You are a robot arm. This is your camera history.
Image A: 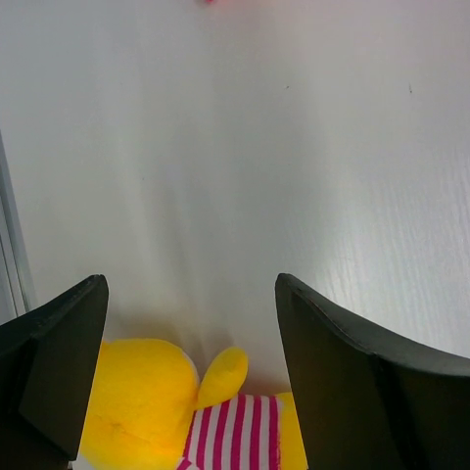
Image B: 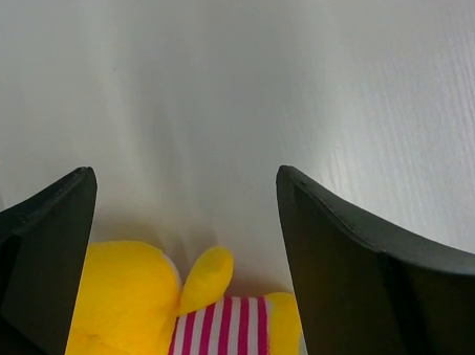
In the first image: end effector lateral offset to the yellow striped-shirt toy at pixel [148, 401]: Left 27 millimeters
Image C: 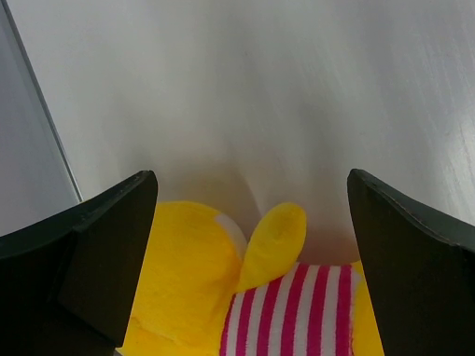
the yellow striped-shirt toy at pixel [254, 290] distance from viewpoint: 179 millimeters
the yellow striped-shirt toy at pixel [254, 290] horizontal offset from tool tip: Right 2 millimeters
